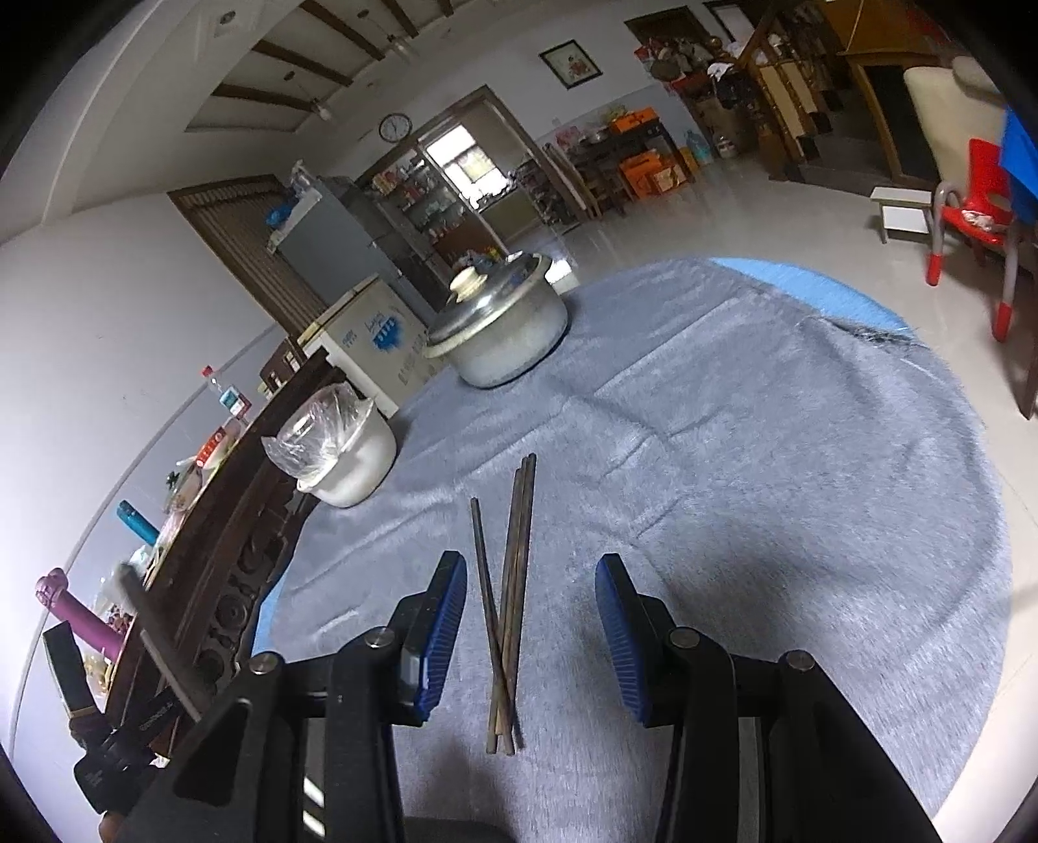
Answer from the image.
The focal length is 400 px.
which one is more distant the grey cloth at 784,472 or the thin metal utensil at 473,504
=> The thin metal utensil.
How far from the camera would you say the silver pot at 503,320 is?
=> 45.1 cm.
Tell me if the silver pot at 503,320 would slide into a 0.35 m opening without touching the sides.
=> Yes.
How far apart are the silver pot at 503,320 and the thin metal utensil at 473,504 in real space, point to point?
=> 22.1 cm.
